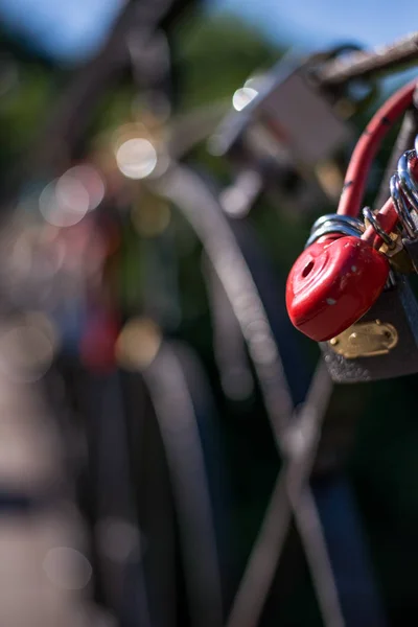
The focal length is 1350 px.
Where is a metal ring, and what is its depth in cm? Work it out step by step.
Position in the image: (332, 230)
Edges: (310, 235), (362, 230)
Size in the image = √((362 − 310)² + (235 − 230)²) = 52 px
Actual size ≈ 2.3 cm
Depth = focal length × actual size / size in the image = 1350 × 2.3 / 52 = 59.7 cm
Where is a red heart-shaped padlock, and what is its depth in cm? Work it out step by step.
Position in the image: (334, 285)
Edges: (295, 325), (372, 248)
Size in the image = √((372 − 295)² + (325 − 248)²) = 109 px
Actual size ≈ 4.6 cm
Depth = focal length × actual size / size in the image = 1350 × 4.6 / 109 = 57.0 cm
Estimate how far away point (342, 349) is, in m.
0.613
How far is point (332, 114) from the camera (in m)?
0.751
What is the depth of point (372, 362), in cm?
60.6
